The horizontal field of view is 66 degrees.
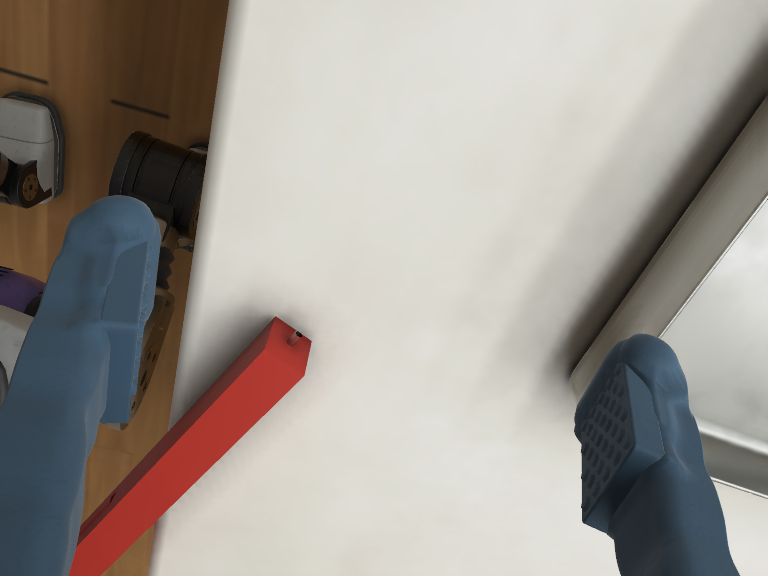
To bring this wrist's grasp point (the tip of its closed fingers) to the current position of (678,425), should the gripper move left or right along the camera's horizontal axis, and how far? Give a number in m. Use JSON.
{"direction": "right", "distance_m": 0.057}

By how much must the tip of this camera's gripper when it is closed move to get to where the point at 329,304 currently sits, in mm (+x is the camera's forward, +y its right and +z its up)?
(271, -38, -4)

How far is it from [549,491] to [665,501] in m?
0.430

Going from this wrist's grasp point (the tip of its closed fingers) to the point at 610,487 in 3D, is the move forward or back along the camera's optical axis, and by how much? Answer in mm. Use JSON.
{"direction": "back", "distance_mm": 28}

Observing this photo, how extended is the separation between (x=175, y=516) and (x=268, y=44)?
40.3 centimetres

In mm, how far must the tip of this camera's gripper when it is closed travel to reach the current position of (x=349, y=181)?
239

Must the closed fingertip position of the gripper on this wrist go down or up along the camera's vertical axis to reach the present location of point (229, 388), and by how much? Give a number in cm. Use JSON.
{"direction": "down", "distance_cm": 6.0}

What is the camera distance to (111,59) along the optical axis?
1.052 m

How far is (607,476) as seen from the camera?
0.357ft

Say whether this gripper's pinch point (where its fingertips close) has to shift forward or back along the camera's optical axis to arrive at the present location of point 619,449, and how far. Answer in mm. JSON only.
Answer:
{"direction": "back", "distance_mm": 27}

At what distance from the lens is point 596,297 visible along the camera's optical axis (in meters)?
0.400

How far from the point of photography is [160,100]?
1085 mm

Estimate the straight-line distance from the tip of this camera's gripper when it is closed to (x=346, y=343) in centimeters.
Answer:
29.0

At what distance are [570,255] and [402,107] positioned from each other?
0.146 m

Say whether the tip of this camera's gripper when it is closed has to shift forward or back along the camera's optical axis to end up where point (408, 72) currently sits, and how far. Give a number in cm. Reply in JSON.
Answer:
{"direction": "forward", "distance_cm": 19.5}

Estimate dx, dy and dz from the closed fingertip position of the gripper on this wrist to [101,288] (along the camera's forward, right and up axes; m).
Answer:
(-0.038, -0.047, 0.007)

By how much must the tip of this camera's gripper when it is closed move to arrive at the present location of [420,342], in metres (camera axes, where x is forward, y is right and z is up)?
(0.285, 0.026, -0.032)

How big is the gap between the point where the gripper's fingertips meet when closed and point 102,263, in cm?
6.0

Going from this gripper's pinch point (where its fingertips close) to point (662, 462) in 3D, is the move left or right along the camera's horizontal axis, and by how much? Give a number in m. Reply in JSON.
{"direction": "right", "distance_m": 0.048}

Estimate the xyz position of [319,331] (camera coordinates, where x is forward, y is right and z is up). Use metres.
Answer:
(0.418, -0.046, -0.031)
